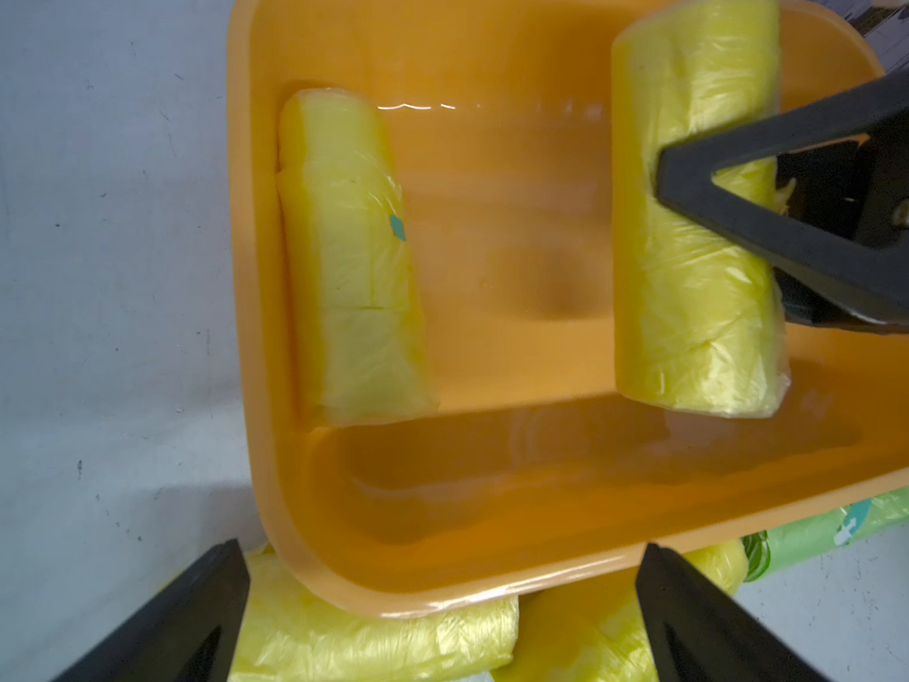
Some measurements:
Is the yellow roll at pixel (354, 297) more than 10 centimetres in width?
no
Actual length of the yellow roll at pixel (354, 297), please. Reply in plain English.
I'd put the yellow roll at pixel (354, 297) at 13.6 centimetres.
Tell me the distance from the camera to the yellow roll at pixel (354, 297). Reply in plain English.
The depth is 15.7 centimetres.
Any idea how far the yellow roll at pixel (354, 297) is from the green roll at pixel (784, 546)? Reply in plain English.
Estimated: 22.7 centimetres.
